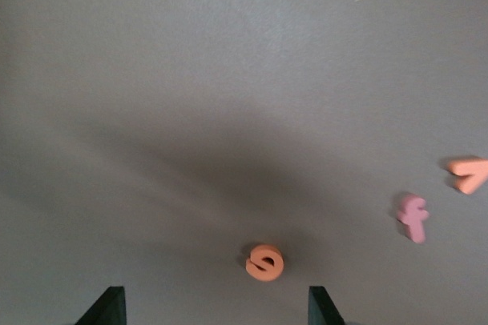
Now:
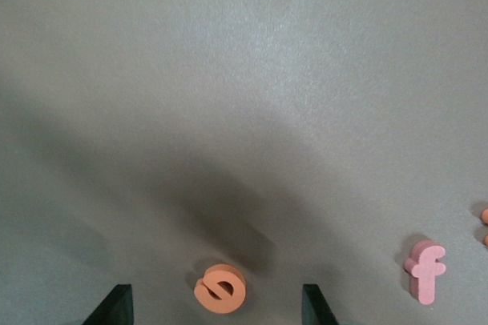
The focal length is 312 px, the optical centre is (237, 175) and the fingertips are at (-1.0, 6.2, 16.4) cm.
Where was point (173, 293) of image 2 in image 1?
[230, 272]
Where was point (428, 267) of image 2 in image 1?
[415, 215]
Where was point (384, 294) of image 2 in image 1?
[387, 241]
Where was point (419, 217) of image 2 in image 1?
[400, 178]
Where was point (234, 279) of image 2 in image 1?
[273, 254]
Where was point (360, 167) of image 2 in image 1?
[341, 142]
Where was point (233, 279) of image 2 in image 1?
[272, 254]
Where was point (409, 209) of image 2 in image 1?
[390, 174]
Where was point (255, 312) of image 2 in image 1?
[294, 275]
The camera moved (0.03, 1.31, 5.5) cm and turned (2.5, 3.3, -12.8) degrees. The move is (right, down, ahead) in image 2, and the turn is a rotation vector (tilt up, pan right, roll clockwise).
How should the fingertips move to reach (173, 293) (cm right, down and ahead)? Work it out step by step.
In image 1: (230, 272)
Lens distortion: small, but the parallax is too slight for a reliable depth
Estimated depth: about 17.2 cm
Right of the camera = (x - centre x) * depth / focal length = (173 - 237) * 17.2 / 312 = -3.5 cm
Down from the camera = (y - centre y) * depth / focal length = (293 - 175) * 17.2 / 312 = 6.5 cm
Offset = (right, down, depth) - fingertips = (-3.5, 6.5, 17.2) - (-1.0, 6.2, 16.4) = (-2.5, 0.3, 0.8) cm
Is that point where the fingertips would close? maybe
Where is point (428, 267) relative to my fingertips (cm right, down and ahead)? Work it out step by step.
In image 1: (415, 215)
Lens distortion: small
With the camera's turn undone = (415, 215) rotated by (-2.5, -3.3, 12.8) degrees = (379, 263)
Parallax in x = 379 - 428 = -49 px
Pixels from centre = 379 - 237 = 142 px
Depth = (focal length * move right - pixels from centre * move ahead) / parallax = (312 * 0.03 - 142 * 5.5) / (-49) = (9.36 - 781) / (-49) = -771.64 / (-49) = 15.7 cm
Right of the camera = (x - centre x) * depth / focal length = (428 - 237) * 15.7 / 312 = 9.6 cm
Down from the camera = (y - centre y) * depth / focal length = (267 - 175) * 15.7 / 312 = 4.6 cm
Offset = (right, down, depth) - fingertips = (9.6, 4.6, 15.7) - (-1.0, 6.2, 16.4) = (10.6, -1.6, -0.7) cm
Is that point where the fingertips would close? no
